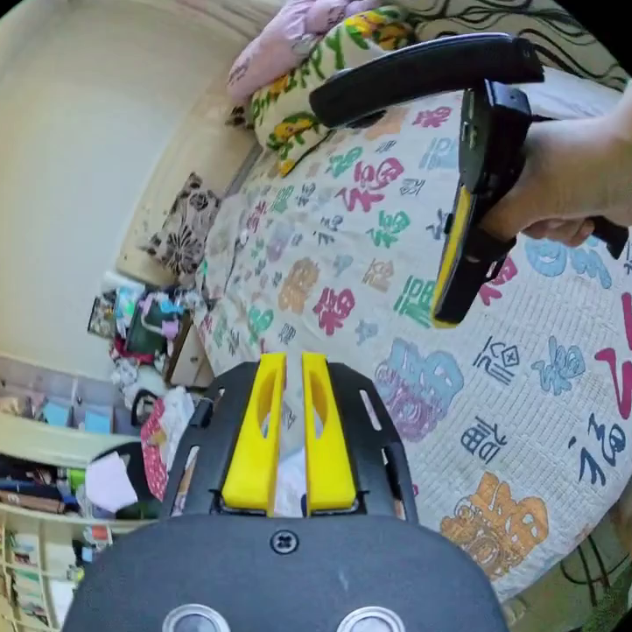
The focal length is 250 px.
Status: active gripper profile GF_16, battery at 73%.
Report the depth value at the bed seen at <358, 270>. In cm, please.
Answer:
It's roughly 56.1 centimeters from the lens.
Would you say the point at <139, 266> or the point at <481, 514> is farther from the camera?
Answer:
The point at <139, 266> is deeper.
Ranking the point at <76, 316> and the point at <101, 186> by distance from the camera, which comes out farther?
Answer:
The point at <76, 316>, by depth.
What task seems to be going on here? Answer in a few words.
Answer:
Possibly tidying or making a bed
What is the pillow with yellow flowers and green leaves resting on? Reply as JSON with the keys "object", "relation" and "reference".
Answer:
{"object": "pillow with yellow flowers and green leaves", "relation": "on", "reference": "bed"}
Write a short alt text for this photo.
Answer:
A black and yellow gripper points toward a bed with a patterned cover while a hand holds another black and yellow device.
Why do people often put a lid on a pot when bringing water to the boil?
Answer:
A lid traps heat and steam, so the water boils sooner.
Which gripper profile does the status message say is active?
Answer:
The active gripper profile is GF_16.
